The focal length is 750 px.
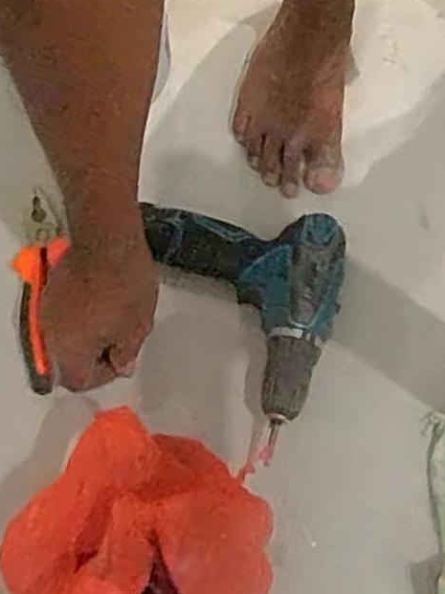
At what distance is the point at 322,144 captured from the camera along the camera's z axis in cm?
71.0

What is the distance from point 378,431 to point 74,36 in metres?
0.410

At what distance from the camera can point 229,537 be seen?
48.8 cm

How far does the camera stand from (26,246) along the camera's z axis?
69.1cm

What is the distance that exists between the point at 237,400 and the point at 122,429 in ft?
0.486

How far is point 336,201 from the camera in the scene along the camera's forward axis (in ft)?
2.382

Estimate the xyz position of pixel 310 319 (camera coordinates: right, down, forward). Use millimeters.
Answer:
(74, 19, 622)

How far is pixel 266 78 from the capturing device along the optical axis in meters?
0.727

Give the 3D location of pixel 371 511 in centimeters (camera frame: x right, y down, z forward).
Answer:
(12.1, 17.2, 60.8)

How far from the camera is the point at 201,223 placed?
26.23 inches

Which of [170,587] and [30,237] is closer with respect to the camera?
[170,587]

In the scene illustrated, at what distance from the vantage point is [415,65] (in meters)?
0.765

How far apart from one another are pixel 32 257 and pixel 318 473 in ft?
1.029

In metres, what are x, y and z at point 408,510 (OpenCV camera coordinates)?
(0.150, 0.171, 0.603)

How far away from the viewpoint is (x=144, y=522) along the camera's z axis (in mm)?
494

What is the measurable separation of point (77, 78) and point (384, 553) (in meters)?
0.426

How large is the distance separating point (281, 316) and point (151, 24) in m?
0.288

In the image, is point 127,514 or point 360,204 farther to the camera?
point 360,204

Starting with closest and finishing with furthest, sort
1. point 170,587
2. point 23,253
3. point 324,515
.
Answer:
1. point 170,587
2. point 324,515
3. point 23,253

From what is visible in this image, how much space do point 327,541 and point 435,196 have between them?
1.135 ft

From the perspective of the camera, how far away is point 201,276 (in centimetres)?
65.6

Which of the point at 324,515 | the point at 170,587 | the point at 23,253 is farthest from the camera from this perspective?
the point at 23,253

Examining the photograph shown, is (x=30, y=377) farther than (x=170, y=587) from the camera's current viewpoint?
Yes
